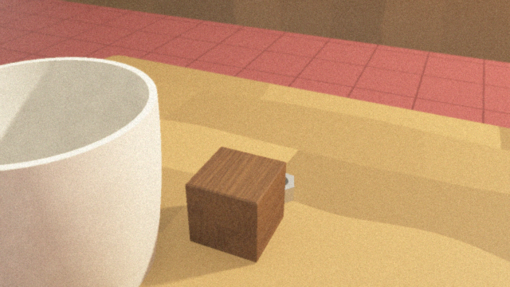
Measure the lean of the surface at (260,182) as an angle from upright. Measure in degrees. 90
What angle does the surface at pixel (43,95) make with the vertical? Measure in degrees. 2
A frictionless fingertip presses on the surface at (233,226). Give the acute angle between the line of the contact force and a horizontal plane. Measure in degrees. 0
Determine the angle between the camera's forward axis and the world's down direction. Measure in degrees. 58
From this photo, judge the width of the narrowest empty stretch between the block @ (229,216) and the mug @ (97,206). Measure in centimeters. 1
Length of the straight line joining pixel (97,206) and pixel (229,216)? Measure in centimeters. 7
